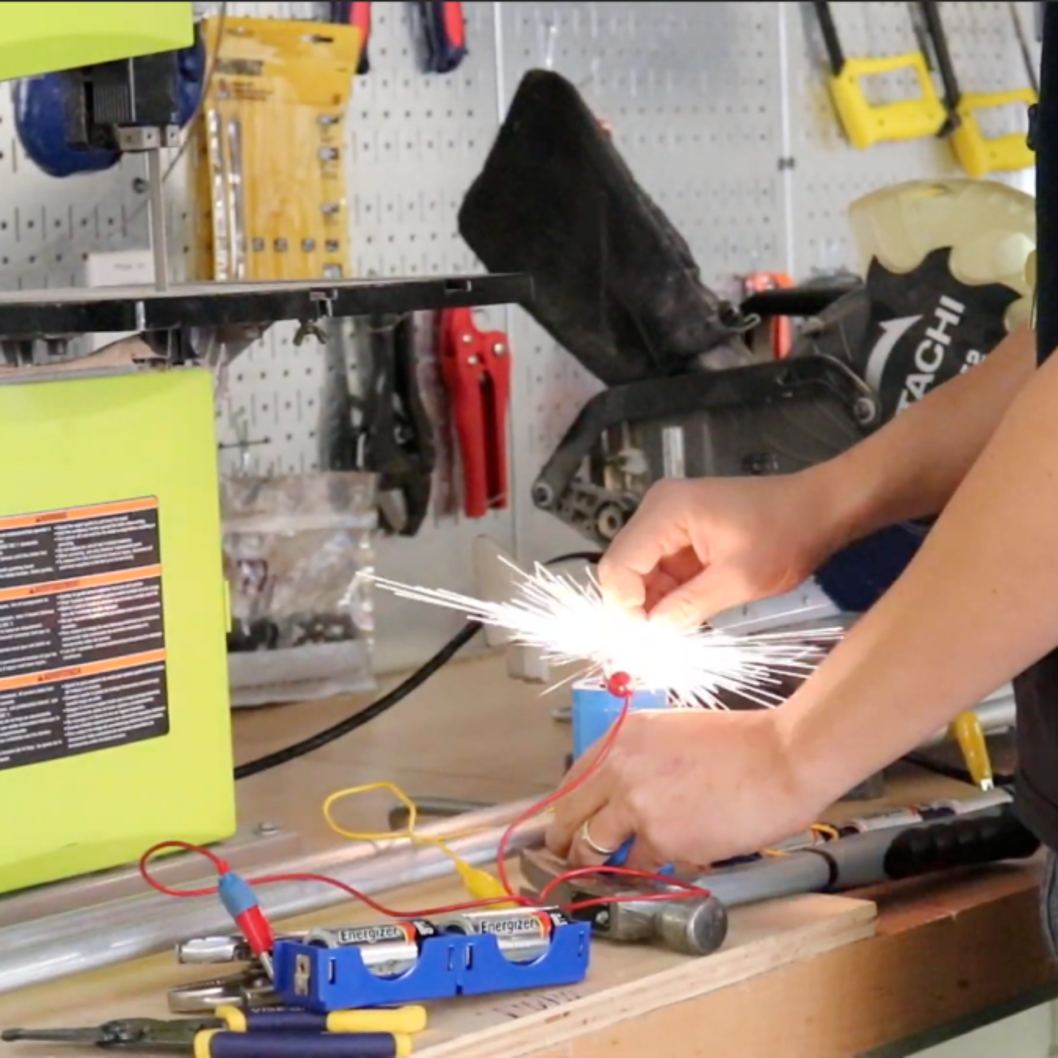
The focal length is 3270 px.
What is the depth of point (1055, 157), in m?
1.42
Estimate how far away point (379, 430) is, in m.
2.35
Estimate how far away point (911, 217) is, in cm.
211.7
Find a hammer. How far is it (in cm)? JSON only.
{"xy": [785, 878], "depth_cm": 159.3}
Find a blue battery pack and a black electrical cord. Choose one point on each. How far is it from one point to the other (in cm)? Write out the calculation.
Blue battery pack: pixel (429, 972), depth: about 142.5 cm
Black electrical cord: pixel (388, 696), depth: about 200.7 cm
Offset in the image plane: about 10.1 cm
Depth offset = 200.7 - 142.5 = 58.2 cm
Total distance = sqrt(offset in the image plane^2 + depth offset^2) = sqrt(10.1^2 + 58.2^2) = 59.1 cm
